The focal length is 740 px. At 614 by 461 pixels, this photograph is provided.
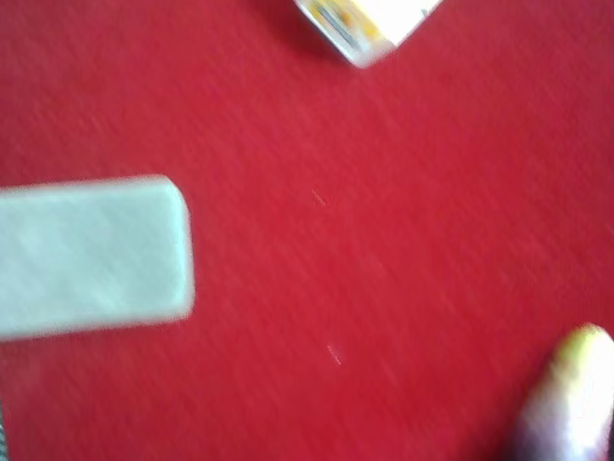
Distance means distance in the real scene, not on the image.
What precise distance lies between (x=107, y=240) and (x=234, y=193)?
0.227ft

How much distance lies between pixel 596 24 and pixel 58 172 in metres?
0.289

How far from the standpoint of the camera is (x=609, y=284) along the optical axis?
1.313 ft

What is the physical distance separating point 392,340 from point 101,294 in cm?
14.3

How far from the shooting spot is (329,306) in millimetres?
344

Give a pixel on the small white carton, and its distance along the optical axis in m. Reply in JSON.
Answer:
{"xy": [379, 1], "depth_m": 0.314}

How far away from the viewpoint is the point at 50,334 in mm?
300

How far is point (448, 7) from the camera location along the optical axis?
0.375 metres

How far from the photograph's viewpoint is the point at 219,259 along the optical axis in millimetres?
327

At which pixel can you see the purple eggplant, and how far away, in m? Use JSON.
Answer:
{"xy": [555, 450], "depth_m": 0.339}

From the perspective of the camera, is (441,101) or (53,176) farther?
(441,101)

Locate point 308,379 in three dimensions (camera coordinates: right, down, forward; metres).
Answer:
(0.001, 0.068, 0.338)

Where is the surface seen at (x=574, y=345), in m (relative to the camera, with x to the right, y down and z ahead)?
(0.131, 0.056, 0.369)

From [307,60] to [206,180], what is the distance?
75 mm

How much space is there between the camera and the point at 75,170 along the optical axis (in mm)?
307

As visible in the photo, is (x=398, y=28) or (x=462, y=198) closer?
(x=398, y=28)

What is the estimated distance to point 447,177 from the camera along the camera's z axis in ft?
1.211

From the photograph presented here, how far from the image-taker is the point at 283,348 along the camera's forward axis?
0.335m
